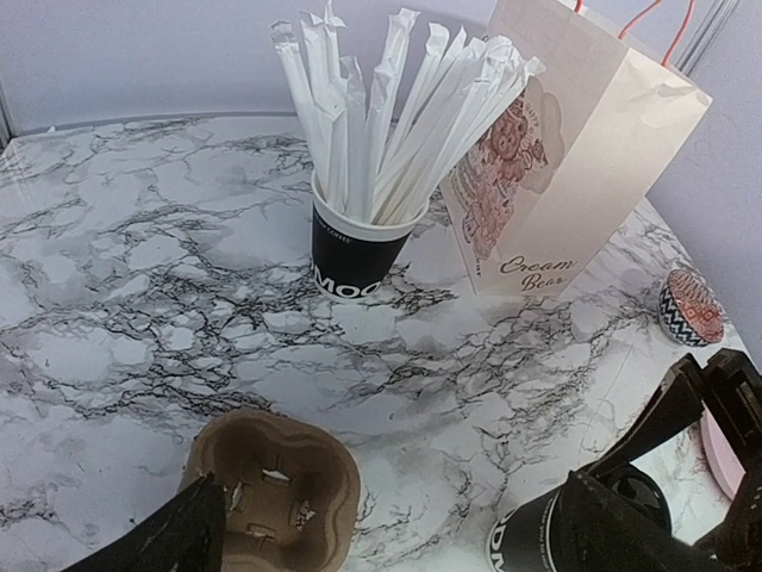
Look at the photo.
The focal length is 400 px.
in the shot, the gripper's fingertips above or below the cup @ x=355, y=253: Below.
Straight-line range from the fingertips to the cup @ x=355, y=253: 0.215 metres.
